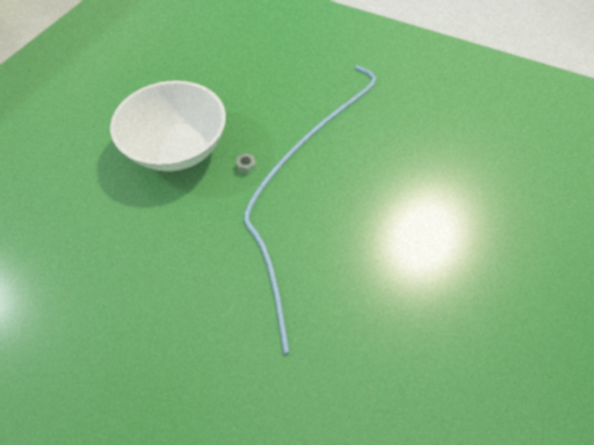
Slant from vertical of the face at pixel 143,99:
19 degrees
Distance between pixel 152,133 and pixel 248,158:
4.7 inches
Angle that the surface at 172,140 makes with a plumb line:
90 degrees
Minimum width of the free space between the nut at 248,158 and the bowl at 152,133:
1.0 inches
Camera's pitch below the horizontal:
58 degrees
